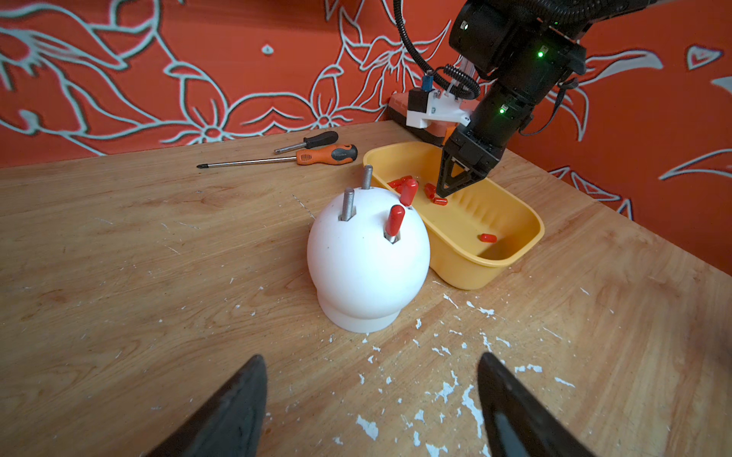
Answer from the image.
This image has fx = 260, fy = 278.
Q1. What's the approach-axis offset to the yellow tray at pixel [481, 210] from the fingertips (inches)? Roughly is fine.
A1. about 12 inches

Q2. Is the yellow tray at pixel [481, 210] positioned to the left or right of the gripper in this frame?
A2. right

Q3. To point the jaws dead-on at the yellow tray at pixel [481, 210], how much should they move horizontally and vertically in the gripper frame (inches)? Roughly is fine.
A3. 7 inches to the right and 3 inches down

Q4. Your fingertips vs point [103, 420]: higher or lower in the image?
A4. higher

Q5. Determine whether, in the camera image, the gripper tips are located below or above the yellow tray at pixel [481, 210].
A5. below

